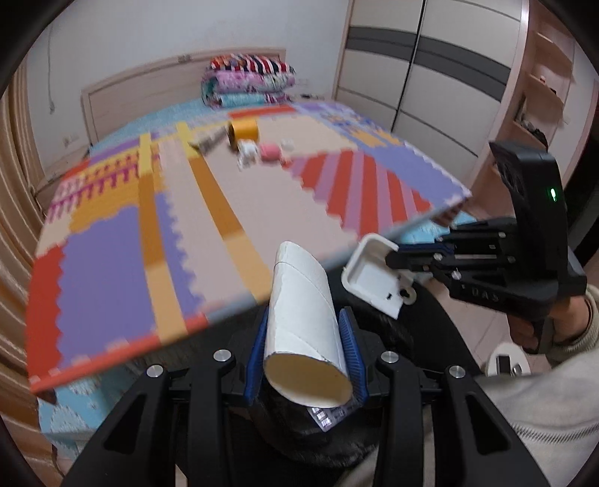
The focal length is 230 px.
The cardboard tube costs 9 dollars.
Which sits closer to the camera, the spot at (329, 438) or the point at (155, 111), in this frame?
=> the spot at (329, 438)
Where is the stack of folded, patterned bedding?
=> It is on the bed, near the headboard.
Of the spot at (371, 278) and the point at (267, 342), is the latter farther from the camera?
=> nope
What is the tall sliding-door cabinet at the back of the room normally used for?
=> It is normally used for storing clothes and other belongings.
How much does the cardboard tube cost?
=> The cardboard tube costs 9 dollars.
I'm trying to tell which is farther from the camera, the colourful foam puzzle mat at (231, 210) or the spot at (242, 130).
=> the spot at (242, 130)
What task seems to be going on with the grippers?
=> Picking up and handling small items
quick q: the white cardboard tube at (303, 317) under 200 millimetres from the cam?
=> yep
